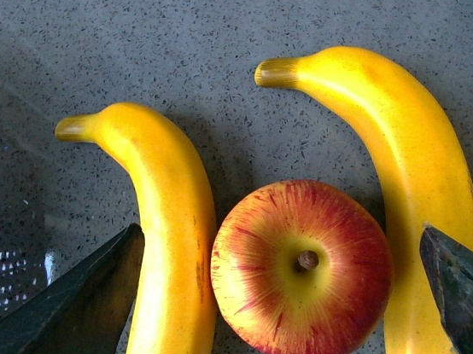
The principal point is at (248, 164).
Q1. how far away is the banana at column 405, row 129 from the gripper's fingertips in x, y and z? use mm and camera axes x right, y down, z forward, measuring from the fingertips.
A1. (67, -38, 61)

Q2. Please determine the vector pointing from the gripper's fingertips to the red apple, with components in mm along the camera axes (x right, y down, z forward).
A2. (10, 14, 18)

